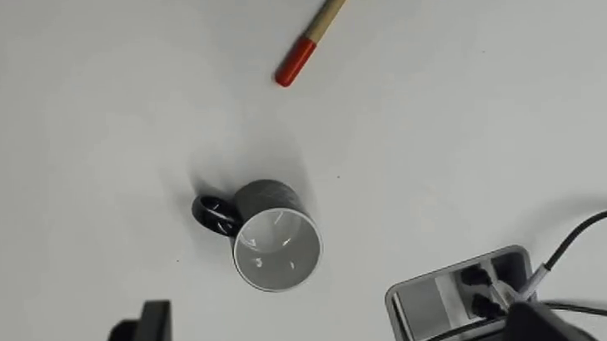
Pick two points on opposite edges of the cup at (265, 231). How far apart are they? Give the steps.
True size ≈ 11.4 cm
Edge pixels: (235, 193), (304, 280)
Apparent size = √((304 − 235)² + (280 − 193)²) = 111 px
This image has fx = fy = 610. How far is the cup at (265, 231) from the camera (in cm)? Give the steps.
Distance from the camera = focal length × true size / apparent size = 610 × 11.4 / 111 = 62.6 cm
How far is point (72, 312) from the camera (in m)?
0.680
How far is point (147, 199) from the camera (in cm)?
63.6
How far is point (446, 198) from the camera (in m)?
0.644
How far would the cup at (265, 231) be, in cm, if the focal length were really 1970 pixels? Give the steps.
Distance from the camera = focal length × true size / apparent size = 1970 × 11.4 / 111 = 202.3 cm
